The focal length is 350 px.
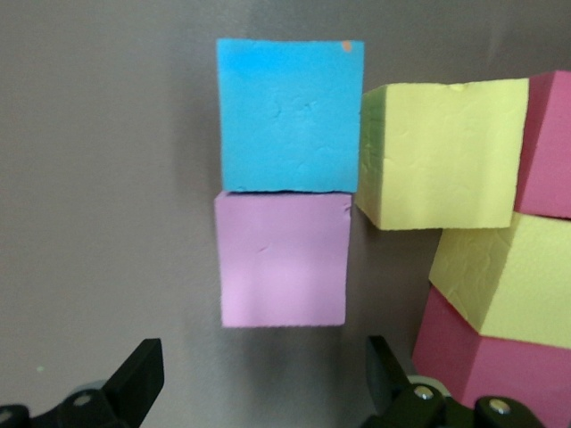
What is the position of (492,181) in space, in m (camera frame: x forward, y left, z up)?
(0.144, -0.086, 0.014)

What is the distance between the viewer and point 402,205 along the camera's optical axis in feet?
0.481

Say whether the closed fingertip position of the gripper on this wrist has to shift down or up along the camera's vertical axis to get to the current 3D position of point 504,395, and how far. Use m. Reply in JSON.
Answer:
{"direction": "down", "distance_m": 0.031}

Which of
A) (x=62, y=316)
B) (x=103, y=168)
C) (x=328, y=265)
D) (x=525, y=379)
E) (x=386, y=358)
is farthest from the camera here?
(x=62, y=316)

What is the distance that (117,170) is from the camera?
0.207 meters

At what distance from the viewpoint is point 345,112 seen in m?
0.137

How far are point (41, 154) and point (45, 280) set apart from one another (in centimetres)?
8.3

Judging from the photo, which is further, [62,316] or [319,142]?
[62,316]

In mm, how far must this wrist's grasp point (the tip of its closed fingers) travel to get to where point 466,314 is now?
103

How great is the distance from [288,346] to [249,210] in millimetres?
134

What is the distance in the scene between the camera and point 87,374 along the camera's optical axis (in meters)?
0.244

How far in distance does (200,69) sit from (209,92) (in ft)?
0.043

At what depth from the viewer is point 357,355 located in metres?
0.240

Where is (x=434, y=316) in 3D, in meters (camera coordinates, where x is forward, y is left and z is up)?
(0.217, -0.092, -0.064)

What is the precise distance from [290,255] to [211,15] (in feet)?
0.452

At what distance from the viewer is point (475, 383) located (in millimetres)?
172

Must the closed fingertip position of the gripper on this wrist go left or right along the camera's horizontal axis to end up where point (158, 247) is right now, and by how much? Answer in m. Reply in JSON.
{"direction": "left", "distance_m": 0.072}

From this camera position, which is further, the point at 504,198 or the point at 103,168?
the point at 103,168

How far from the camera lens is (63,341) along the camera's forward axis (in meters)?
0.238

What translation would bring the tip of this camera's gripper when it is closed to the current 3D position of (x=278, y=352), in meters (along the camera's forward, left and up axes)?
(0.076, -0.005, -0.036)

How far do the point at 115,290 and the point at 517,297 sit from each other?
23.1 centimetres

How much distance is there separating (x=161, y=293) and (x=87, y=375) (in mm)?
87

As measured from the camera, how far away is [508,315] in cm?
15.8

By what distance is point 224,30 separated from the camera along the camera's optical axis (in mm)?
188

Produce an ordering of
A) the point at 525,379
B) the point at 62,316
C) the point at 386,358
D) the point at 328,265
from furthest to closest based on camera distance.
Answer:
the point at 62,316 > the point at 525,379 > the point at 328,265 > the point at 386,358

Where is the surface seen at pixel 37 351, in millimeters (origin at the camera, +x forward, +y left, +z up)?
(240, 176, -96)

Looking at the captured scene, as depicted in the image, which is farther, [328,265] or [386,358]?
[328,265]
